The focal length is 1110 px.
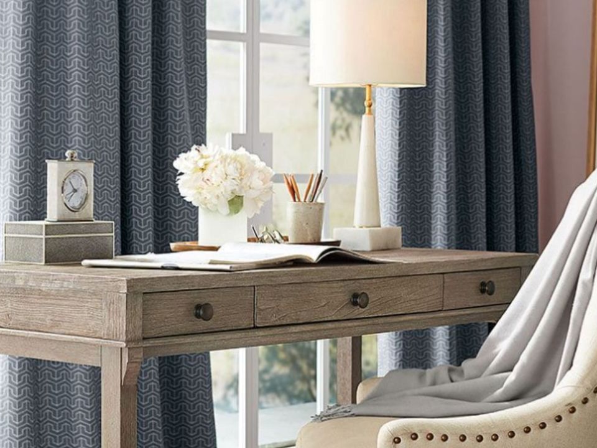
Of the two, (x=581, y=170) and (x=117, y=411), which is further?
(x=581, y=170)

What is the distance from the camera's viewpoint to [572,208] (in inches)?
81.1

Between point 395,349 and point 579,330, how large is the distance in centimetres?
142

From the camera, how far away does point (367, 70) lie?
259 cm

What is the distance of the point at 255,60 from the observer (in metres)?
3.19

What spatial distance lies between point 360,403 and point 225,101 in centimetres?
123

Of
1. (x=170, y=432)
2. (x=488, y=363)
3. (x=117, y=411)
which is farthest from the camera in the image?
(x=170, y=432)

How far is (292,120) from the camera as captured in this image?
3322 millimetres

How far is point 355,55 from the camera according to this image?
259cm

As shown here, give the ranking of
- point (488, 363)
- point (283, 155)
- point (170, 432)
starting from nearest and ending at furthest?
point (488, 363) < point (170, 432) < point (283, 155)

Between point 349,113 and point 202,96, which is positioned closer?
point 202,96

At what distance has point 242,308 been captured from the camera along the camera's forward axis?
6.69 feet

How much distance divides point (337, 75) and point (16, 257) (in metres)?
0.89

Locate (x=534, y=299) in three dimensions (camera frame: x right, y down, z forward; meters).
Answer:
(0.44, 0.14, 2.06)

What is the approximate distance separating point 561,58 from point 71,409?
2.05 meters

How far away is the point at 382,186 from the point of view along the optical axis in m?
3.28

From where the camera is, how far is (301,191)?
3.29 metres

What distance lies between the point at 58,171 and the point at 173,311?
416 mm

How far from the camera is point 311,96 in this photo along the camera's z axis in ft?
11.0

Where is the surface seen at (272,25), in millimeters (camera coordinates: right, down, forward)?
(-76, -581, 3256)

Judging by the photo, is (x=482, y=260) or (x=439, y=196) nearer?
(x=482, y=260)

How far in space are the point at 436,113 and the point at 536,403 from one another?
164 cm

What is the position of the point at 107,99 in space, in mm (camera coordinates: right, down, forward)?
(-453, -294, 2629)
